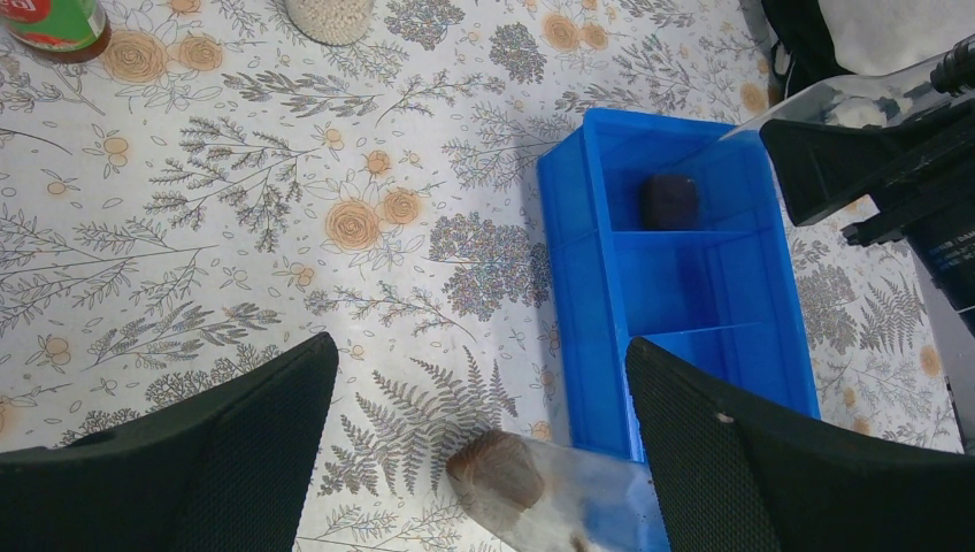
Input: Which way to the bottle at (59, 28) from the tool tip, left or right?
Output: left
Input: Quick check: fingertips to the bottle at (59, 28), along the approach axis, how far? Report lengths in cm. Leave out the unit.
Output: 21.4
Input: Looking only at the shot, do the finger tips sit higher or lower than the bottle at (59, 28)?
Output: Lower
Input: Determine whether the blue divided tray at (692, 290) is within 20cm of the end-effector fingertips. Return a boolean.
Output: False
